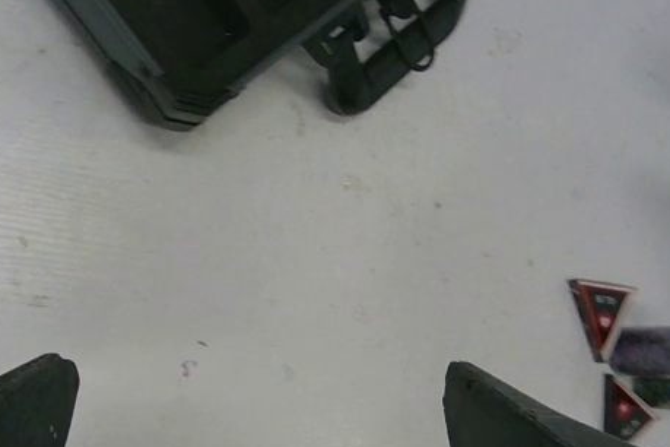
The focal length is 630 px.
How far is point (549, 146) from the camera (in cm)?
47.0
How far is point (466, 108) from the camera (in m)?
0.433
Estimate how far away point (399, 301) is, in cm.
40.5
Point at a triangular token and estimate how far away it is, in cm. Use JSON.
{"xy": [602, 298], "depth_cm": 48.4}
